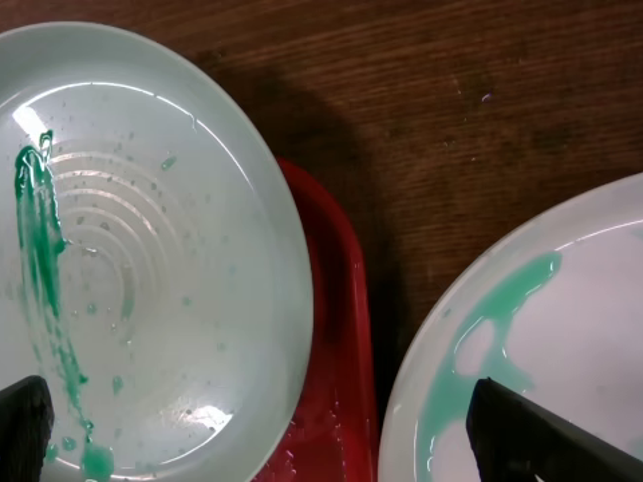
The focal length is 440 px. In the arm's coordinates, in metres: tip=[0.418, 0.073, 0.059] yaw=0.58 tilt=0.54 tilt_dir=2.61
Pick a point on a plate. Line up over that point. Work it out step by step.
Plate: pixel (90, 255)
Spot straight below the gripper: (292, 360)
Gap right in the image ≈ -0.081 m
Gap up in the image ≈ 0.033 m
Image right, in the arm's axes = (cos(yaw), sin(yaw)) = (cos(0.58), sin(0.58)) = (0.836, 0.548)
Image up, in the arm's axes = (-sin(yaw), cos(yaw)) = (-0.548, 0.836)
Move = gap right × image right + gap up × image up = -0.081 × (0.836, 0.548) + 0.033 × (-0.548, 0.836) = (-0.086, -0.017) m
New position = tip + move = (0.418, 0.073) + (-0.086, -0.017) = (0.332, 0.056) m
Length of the move = √((-0.086)² + (-0.017)²) = 0.088 m
Lined up before moving (within 0.02 m)? 0.088 ≥ 0.02, so no
